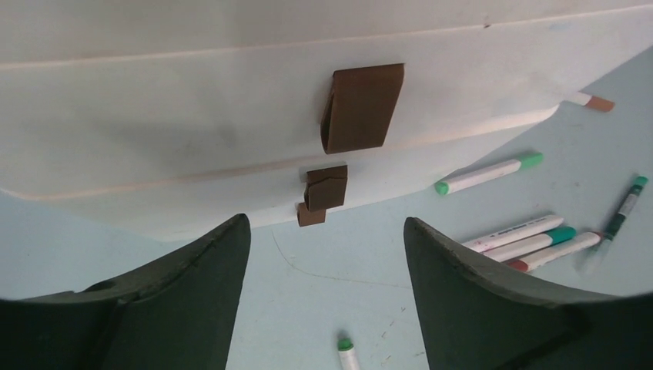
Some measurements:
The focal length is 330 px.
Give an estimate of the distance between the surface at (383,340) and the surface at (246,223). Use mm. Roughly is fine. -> 187 mm
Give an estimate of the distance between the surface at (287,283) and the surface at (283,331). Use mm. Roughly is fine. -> 38 mm
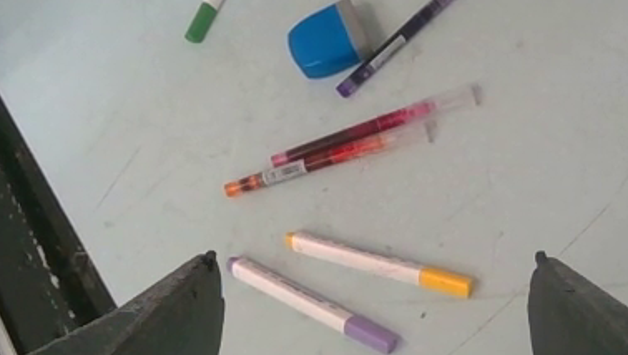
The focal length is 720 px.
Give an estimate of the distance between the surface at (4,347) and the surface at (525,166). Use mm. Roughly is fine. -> 372 mm
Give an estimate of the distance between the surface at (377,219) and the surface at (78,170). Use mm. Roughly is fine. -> 238 mm
